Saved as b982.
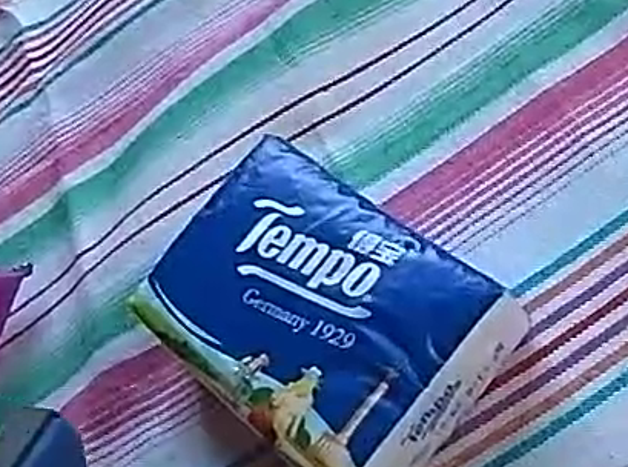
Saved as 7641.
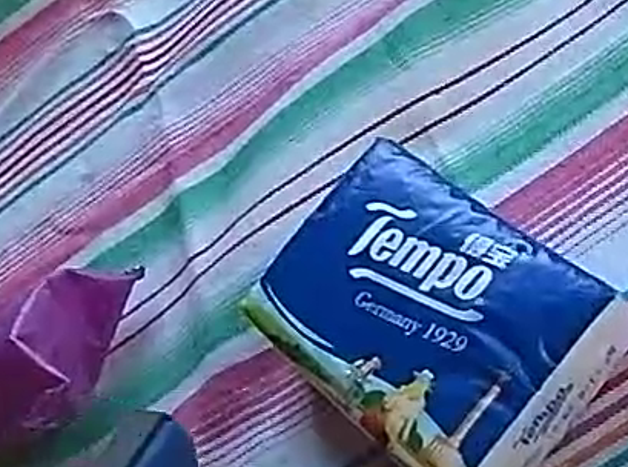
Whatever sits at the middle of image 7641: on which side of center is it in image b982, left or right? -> left
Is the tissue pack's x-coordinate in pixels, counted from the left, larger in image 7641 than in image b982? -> yes
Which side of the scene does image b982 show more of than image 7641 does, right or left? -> right
